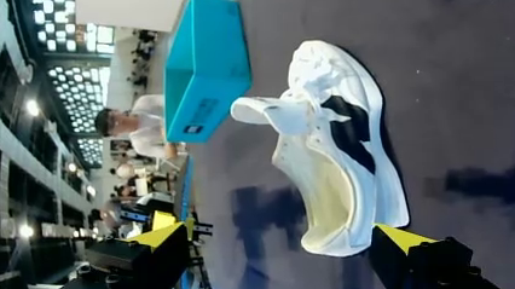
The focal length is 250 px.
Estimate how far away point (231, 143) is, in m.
0.661
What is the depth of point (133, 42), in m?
6.145
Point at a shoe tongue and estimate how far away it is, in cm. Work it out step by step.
Position in the image: (283, 115)
Edge pixels: (231, 107), (307, 121)
Apparent size = sqrt((307 - 231)^2 + (121 - 107)^2) = 77 px
Physical size ≈ 7.8 cm
Distance = focal length * physical size / apparent size = 250 * 7.8 / 77 = 25.3 cm
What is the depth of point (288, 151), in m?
0.288
